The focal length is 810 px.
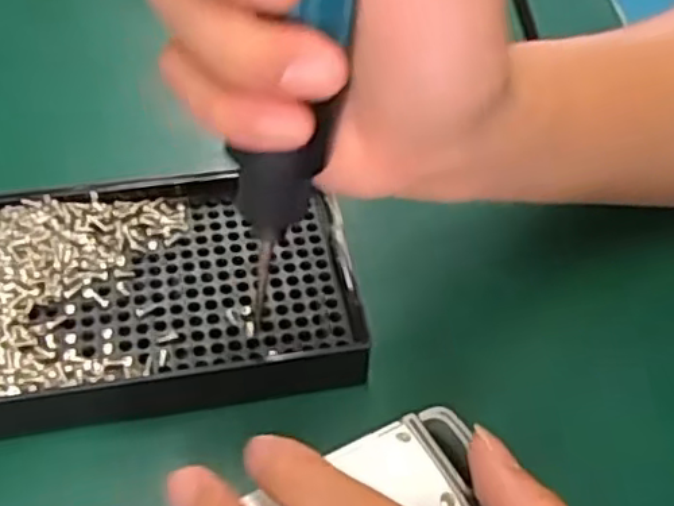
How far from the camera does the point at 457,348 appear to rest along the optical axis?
1.029 feet

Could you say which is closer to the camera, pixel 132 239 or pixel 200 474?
pixel 200 474

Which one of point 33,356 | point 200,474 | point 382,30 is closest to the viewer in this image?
point 382,30

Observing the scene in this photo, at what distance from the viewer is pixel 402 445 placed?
243 mm

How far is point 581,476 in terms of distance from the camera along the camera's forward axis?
11.09 inches

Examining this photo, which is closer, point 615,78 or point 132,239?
point 615,78

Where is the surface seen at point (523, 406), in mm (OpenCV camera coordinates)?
(69, 57, 299)

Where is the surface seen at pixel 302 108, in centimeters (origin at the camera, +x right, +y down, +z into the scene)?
(-0.8, -3.5, 19.8)

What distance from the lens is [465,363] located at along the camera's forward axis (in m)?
0.310

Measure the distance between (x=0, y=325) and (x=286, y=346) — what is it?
0.096 metres

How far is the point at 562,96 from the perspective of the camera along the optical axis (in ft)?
0.807

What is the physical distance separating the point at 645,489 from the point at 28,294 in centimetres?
22.1

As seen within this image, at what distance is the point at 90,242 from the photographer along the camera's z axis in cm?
29.5

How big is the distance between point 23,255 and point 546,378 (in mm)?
197

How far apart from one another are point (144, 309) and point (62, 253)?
39 millimetres

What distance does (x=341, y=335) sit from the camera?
28.1cm

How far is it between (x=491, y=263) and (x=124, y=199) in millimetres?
149

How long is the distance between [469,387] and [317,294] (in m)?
0.068

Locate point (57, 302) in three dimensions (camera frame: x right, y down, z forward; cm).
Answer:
(-9.7, 1.7, 27.9)

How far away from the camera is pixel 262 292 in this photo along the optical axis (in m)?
0.289

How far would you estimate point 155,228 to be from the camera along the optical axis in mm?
304

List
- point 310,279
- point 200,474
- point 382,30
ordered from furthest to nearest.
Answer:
point 310,279
point 200,474
point 382,30
